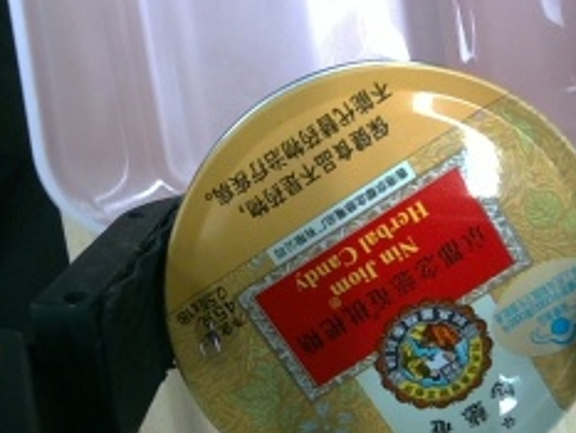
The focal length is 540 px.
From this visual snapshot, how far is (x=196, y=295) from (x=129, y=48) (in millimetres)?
204

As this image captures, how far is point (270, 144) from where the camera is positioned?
73 millimetres

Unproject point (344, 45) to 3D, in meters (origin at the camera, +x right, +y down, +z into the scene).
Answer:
(0.028, -0.082, 0.255)

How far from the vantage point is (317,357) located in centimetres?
7.7

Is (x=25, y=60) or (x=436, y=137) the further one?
(x=25, y=60)

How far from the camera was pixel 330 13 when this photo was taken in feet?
0.832

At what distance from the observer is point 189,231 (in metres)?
0.076

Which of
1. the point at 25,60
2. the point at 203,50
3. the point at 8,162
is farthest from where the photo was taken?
the point at 8,162

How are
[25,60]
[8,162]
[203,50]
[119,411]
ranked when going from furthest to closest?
[8,162], [203,50], [25,60], [119,411]

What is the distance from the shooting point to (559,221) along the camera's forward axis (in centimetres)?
7.3

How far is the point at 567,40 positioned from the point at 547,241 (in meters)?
0.113

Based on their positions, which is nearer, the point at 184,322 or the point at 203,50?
the point at 184,322

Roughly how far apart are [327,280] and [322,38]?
0.665 feet

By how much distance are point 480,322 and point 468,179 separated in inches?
0.82

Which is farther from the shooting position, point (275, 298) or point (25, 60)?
point (25, 60)

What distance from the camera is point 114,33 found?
24.8cm

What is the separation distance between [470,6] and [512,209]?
0.217m

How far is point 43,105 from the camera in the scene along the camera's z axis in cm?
13.3

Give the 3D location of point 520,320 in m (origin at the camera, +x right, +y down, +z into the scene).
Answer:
(0.033, 0.015, 0.075)

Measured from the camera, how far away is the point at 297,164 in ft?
0.241

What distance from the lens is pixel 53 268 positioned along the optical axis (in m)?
0.341

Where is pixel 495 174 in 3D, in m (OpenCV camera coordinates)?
(0.029, -0.006, 0.072)

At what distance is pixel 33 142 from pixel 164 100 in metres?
0.130
